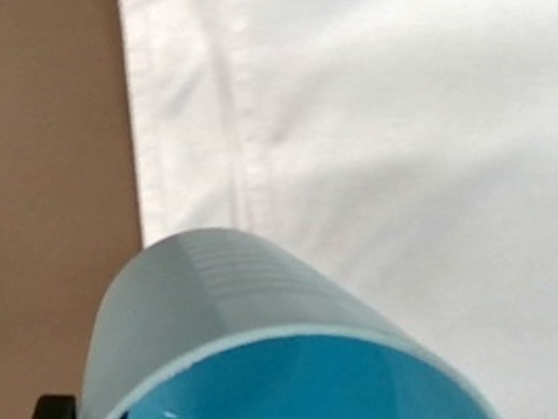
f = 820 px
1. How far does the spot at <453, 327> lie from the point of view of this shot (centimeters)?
39.4 cm
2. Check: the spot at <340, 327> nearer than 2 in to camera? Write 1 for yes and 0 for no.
0
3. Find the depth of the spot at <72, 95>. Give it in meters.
0.344 m
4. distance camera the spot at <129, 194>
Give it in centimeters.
35.5 cm
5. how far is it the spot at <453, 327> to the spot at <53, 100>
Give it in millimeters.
207 mm
